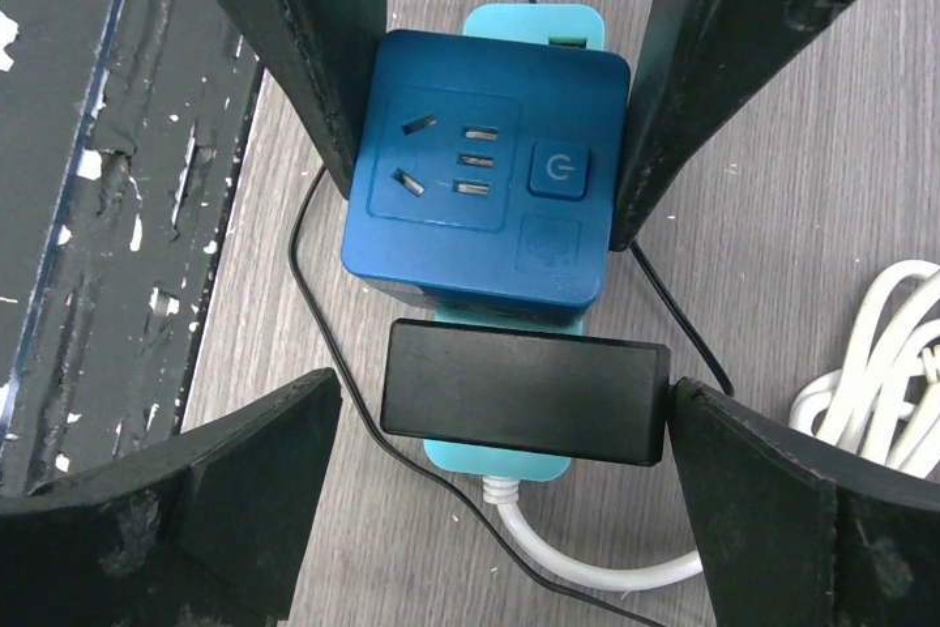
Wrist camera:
> What is the distance that the fingertips are from the blue socket block seen at (482, 199)?
0.05 m
> how far forward must the claw go to be level with the light-blue power strip seen at (565, 25)
0.08 m
> Please find the distance between the black adapter and the gripper's fingertips.
0.01 m
> Is the target, the light-blue power strip seen at (565, 25), left or right of where the fingers are?
right
